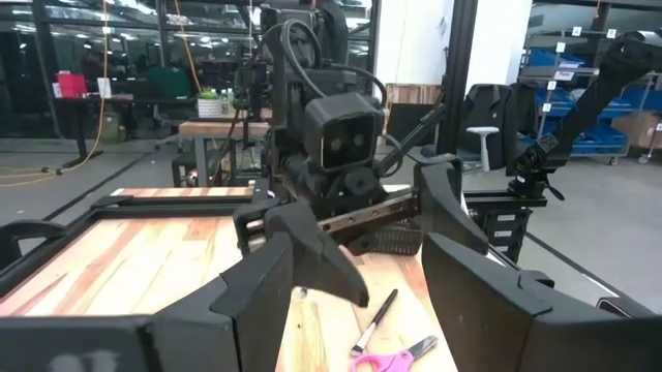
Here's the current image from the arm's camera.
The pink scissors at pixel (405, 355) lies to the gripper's right.
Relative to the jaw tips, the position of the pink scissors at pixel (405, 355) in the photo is lower.
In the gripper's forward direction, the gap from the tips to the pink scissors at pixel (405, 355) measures 184 millimetres.
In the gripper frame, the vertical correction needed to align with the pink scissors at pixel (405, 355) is 241 millimetres down.
